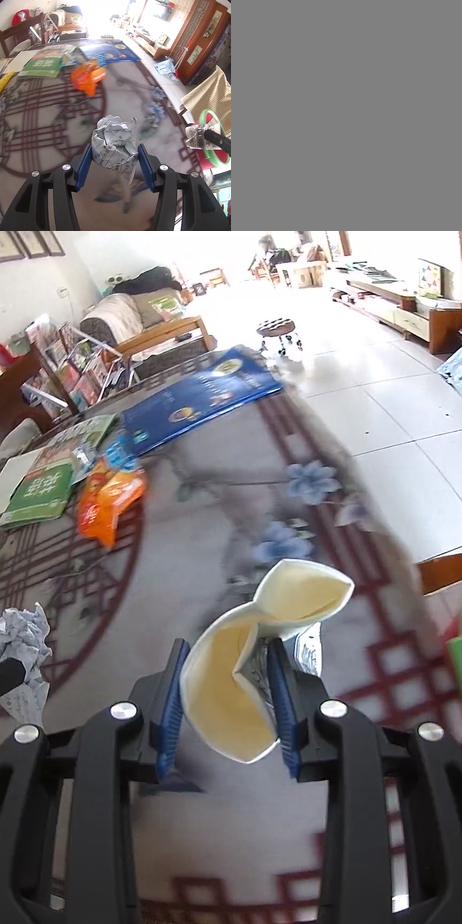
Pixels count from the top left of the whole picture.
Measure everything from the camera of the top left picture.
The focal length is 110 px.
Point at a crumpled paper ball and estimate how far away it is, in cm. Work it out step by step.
Location: (114, 140)
Edges: (92, 150), (135, 148)
Apparent size = √((135 − 92)² + (150 − 148)²) = 43 px
Physical size ≈ 4.5 cm
Depth = focal length × physical size ÷ apparent size = 110 × 4.5 ÷ 43 = 11.5 cm
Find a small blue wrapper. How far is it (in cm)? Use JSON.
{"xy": [69, 59], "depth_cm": 31.8}
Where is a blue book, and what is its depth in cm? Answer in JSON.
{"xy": [110, 53], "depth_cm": 43.2}
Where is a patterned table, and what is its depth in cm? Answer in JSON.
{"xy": [44, 110], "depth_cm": 24.1}
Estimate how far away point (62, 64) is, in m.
0.319
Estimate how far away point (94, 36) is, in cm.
225.8
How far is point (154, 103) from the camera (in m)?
0.337
